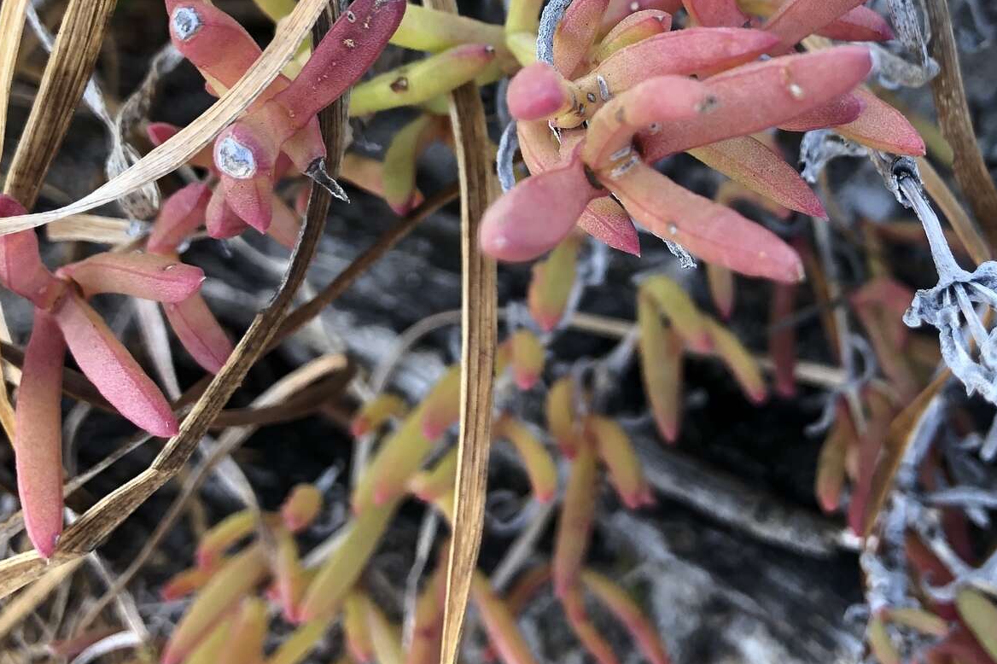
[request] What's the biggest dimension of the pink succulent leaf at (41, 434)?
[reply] 2.7 cm, roughly.
